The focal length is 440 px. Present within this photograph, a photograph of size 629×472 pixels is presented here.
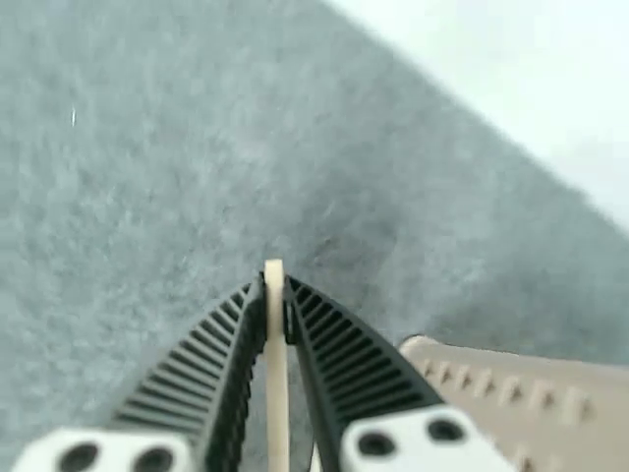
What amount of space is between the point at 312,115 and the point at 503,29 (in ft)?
0.411

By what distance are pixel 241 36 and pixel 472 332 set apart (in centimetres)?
22.6

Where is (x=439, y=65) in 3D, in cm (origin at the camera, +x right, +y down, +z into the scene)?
(8.0, -11.2, 28.3)

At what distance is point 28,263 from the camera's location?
211mm

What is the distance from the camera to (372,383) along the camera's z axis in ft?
0.293

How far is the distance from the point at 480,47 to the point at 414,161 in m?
0.079

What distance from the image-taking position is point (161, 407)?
84mm

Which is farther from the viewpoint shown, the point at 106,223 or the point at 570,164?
the point at 570,164

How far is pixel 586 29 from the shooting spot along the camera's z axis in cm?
24.9

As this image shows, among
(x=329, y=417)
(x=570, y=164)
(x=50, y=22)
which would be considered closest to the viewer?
(x=329, y=417)

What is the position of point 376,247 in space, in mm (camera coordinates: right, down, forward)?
(38, 3, 268)

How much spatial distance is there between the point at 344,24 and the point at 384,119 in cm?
6.1

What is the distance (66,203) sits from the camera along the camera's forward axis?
21.8cm

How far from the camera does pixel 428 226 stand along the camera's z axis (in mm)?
280

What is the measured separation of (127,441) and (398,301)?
0.701 feet

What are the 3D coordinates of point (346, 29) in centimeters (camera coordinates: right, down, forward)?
(1.9, -12.8, 26.7)

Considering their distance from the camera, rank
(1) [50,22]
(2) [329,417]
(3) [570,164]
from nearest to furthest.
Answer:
(2) [329,417], (1) [50,22], (3) [570,164]

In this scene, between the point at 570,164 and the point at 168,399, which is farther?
the point at 570,164

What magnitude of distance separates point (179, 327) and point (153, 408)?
5.97 inches

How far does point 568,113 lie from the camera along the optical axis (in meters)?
0.289

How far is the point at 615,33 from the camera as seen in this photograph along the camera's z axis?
24.1cm

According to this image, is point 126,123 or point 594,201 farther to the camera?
point 594,201

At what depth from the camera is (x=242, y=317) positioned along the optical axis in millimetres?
112
